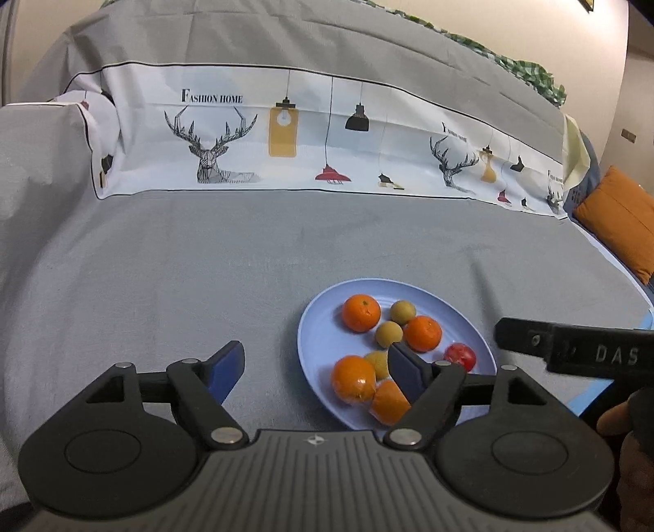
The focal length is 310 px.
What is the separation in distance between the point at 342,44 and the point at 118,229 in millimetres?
580

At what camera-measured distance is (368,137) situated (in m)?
0.648

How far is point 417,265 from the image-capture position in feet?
1.398

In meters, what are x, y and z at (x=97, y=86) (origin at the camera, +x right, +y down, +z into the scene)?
(-0.434, -0.365, 0.388)

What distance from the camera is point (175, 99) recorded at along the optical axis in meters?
0.472

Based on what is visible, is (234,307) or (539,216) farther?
(539,216)

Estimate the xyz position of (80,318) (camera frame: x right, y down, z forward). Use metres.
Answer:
(-0.231, 0.044, 0.224)

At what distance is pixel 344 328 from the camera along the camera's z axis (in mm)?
296

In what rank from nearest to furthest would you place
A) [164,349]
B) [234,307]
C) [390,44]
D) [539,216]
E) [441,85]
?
1. [164,349]
2. [234,307]
3. [390,44]
4. [441,85]
5. [539,216]

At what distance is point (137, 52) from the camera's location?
15.40 inches

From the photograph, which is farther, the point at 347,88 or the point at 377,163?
the point at 377,163

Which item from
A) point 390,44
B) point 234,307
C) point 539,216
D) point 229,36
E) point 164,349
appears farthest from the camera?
point 539,216

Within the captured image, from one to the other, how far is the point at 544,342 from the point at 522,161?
995 millimetres

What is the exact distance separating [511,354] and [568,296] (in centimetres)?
31.2

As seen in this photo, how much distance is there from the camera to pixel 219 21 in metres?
0.435

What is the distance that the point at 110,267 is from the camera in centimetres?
29.0

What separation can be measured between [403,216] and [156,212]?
42.3 centimetres

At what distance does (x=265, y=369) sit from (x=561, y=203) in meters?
1.314

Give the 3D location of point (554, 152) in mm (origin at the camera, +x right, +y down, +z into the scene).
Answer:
(936, -483, 874)

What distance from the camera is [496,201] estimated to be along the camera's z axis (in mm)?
812

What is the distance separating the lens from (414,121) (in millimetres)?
651

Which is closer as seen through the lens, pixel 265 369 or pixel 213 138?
pixel 265 369

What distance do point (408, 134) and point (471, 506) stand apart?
75.9cm
